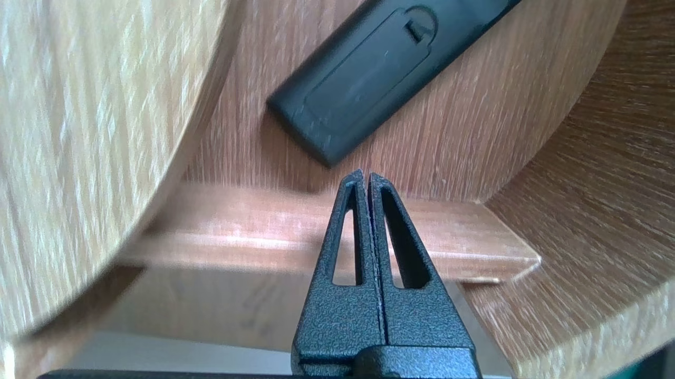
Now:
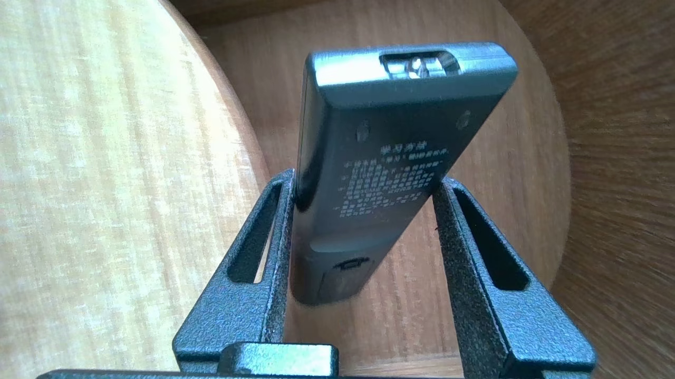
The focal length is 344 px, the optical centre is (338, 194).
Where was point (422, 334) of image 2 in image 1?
[390, 165]
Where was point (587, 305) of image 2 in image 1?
[600, 148]
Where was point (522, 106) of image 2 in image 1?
out of view
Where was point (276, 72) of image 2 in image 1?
out of view
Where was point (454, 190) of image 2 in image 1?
on the gripper
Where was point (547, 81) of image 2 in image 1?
out of view
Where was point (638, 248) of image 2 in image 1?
out of view
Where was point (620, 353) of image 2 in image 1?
[638, 189]
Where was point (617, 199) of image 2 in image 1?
out of view
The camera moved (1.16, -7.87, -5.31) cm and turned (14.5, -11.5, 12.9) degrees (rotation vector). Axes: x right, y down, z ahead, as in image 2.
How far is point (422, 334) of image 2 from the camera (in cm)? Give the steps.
Same point in image 1: (390, 165)
Lens distortion: small
Corrected for the turn = (390, 165) rotated by (-14.5, 11.5, -12.9) degrees = (466, 233)
Parallax in y = 233 − 334 = -101 px
Pixels from centre = 233 − 194 = 39 px
Depth = (focal length × move down − pixels from centre × move ahead) / parallax = (344 × (-7.87) − 39 × (-5.31)) / (-101) = (-2707.28 − (-207.09)) / (-101) = -2500.19 / (-101) = 24.8 cm
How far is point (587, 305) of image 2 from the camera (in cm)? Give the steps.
Same point in image 1: (600, 148)
Lens distortion: small
Corrected for the turn = (600, 148) rotated by (-14.5, 11.5, -12.9) degrees = (709, 159)
Parallax in y = 159 − 305 = -146 px
Pixels from centre = 159 − 194 = -35 px
Depth = (focal length × move down − pixels from centre × move ahead) / parallax = (344 × (-7.87) − (-35) × (-5.31)) / (-146) = (-2707.28 − 185.85) / (-146) = -2893.13 / (-146) = 19.8 cm
